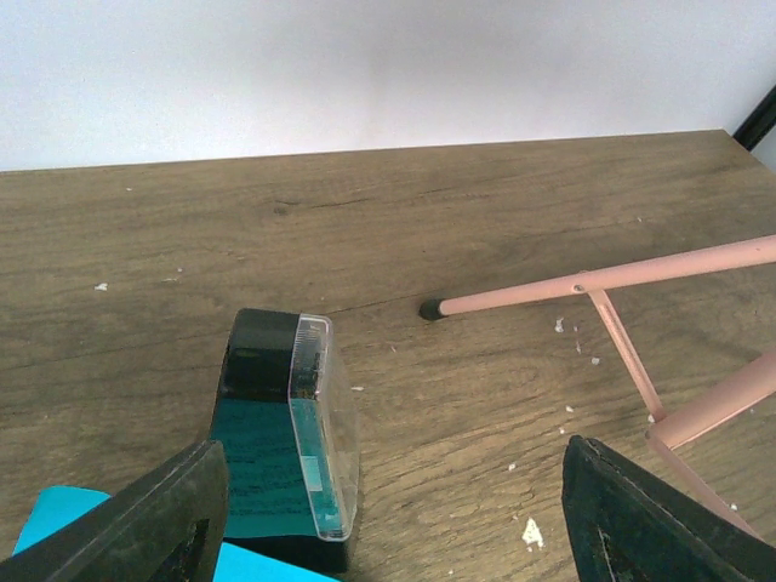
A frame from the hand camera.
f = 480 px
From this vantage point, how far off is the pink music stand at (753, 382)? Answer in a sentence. The pink music stand at (753, 382) sits about 27.8cm away.
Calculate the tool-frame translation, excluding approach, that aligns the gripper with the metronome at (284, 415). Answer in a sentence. In the end effector's frame, pointing the fingers straight at the metronome at (284, 415) calls for a shift of 4.0cm left and 4.0cm down.
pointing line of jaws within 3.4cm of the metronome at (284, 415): Nope.
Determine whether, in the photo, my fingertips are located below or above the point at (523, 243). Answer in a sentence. In the photo, the fingertips are below the point at (523, 243).
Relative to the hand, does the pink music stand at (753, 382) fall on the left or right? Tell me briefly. Right.
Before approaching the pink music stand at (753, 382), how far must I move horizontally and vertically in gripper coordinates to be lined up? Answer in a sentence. The sideways and vertical offset from the gripper's axis to the pink music stand at (753, 382) is 21.3cm right and 9.2cm down.
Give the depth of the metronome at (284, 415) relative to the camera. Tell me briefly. 17.1cm.
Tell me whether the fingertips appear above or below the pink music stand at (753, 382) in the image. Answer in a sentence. The fingertips appear below the pink music stand at (753, 382) in the image.
